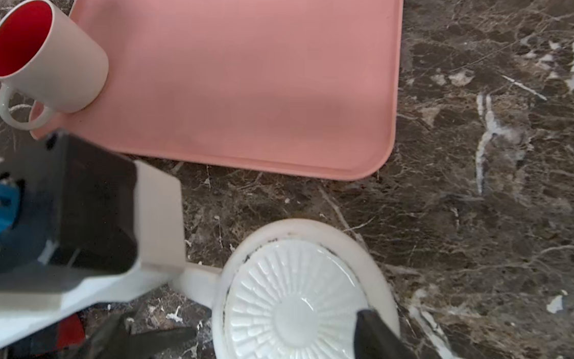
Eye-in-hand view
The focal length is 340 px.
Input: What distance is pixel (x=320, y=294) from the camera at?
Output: around 17.2 cm
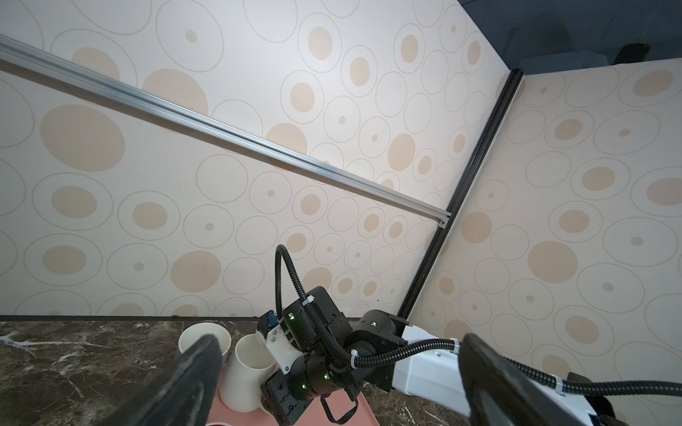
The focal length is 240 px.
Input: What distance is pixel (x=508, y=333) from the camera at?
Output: around 68.8 cm
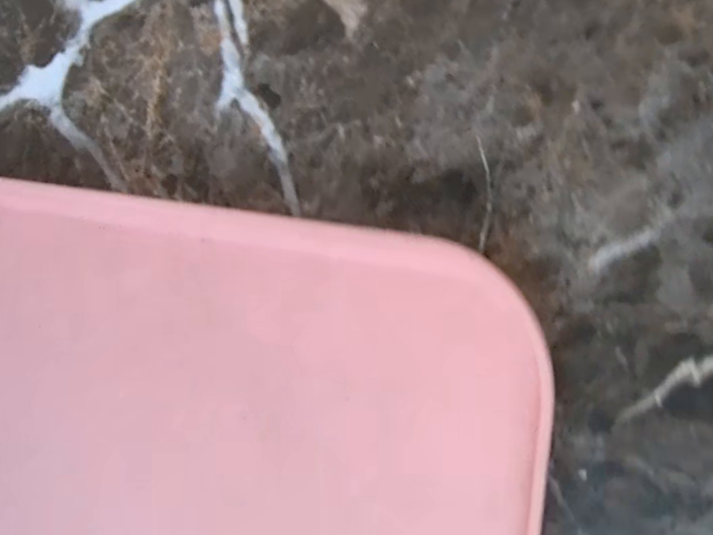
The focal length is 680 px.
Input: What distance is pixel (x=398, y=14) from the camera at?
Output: around 17.8 cm
